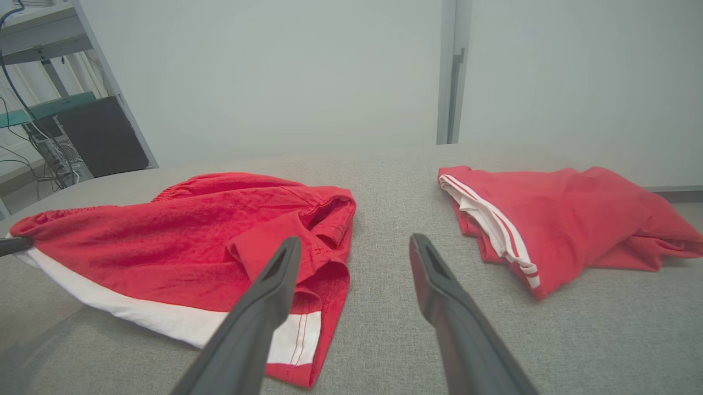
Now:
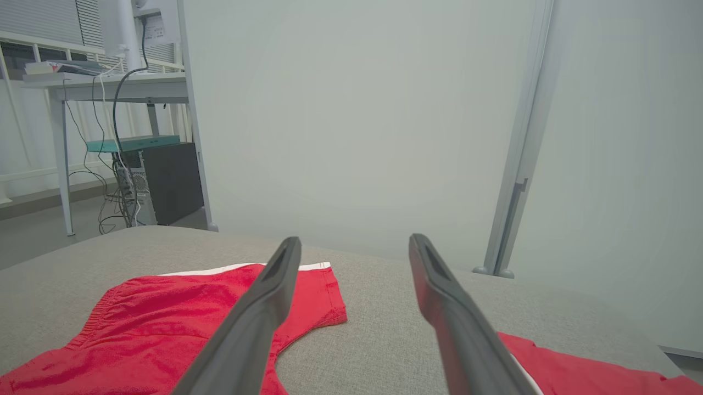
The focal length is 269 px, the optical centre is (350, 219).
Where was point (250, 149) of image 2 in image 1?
[175, 78]
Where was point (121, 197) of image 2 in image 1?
[54, 174]
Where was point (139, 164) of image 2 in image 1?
[60, 132]
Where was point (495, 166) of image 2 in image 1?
[432, 42]
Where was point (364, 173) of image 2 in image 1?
[304, 77]
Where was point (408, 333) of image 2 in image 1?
[367, 191]
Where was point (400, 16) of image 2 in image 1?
out of view
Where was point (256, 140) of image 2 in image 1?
[177, 66]
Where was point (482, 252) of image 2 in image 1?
[433, 136]
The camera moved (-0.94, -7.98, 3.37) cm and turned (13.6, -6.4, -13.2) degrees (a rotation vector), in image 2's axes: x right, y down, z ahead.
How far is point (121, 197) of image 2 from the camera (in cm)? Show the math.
Same point in image 1: (54, 174)
Lens distortion: too large to triangulate
Estimated depth ≈ 119.9 cm
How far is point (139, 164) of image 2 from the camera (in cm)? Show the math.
Same point in image 1: (60, 132)
Lens distortion: too large to triangulate
Estimated depth ≈ 115.8 cm
